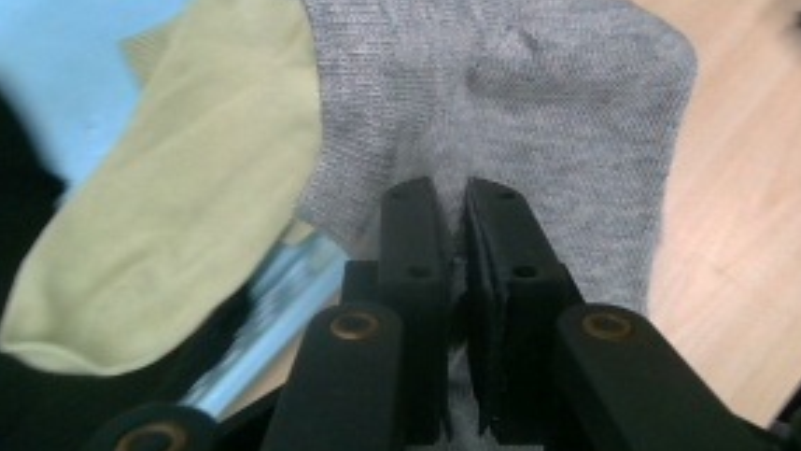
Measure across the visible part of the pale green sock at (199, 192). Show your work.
Real size ≈ 7.5 cm
Endpoints: (115, 143), (279, 239)
Size in the image = √((279 - 115)² + (239 - 143)²) = 190 px
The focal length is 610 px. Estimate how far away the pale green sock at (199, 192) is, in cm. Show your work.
Distance = focal length × real size / size in the image = 610 × 7.5 / 190 = 24.1 cm
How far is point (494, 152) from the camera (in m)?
0.138
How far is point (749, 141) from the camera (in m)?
0.296
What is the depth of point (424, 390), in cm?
8.0
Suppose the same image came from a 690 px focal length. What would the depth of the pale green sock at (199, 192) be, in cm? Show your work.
Distance = focal length × real size / size in the image = 690 × 7.5 / 190 = 27.2 cm
